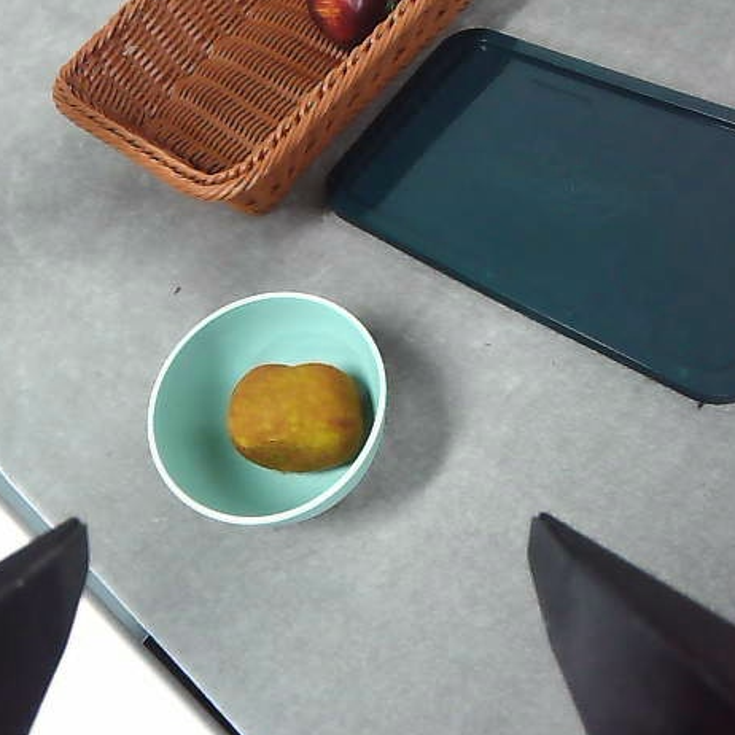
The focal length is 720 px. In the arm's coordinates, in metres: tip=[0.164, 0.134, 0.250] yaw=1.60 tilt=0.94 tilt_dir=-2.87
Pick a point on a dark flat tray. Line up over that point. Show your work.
Dark flat tray: at (581, 204)
Spot straight below the gripper: (465, 690)
Gap right in the picture ~ 0.090 m
Gap up in the picture ~ 0.243 m
Picture right, in the arm's axes = (cos(yaw), sin(yaw)) = (cos(1.60), sin(1.60)) = (-0.029, 1.000)
Picture up, in the arm's axes = (-sin(yaw), cos(yaw)) = (-1.000, -0.029)
Move = gap right * picture right + gap up * picture up = 0.090 * (-0.029, 1.000) + 0.243 * (-1.000, -0.029) = (-0.246, 0.083) m
Goal = tip + move = (0.164, 0.134) + (-0.246, 0.083) = (-0.082, 0.217) m
Distance to move = sqrt((-0.246)**2 + 0.083**2) = 0.260 m
Already lined up (within 0.02 m)? 0.260 >= 0.02, so no
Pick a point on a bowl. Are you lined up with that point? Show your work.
Bowl: at (185, 447)
Spot straight below the gripper: (465, 690)
Gap right in the picture ~ -0.123 m
Gap up in the picture ~ 0.110 m
Picture right, in the arm's axes = (cos(yaw), sin(yaw)) = (cos(1.60), sin(1.60)) = (-0.029, 1.000)
Picture up, in the arm's axes = (-sin(yaw), cos(yaw)) = (-1.000, -0.029)
Move = gap right * picture right + gap up * picture up = -0.123 * (-0.029, 1.000) + 0.110 * (-1.000, -0.029) = (-0.106, -0.126) m
Goal = tip + move = (0.164, 0.134) + (-0.106, -0.126) = (0.058, 0.008) m
Distance to move = sqrt((-0.106)**2 + (-0.126)**2) = 0.165 m
Lined up (within 0.02 m)? 0.165 >= 0.02, so no
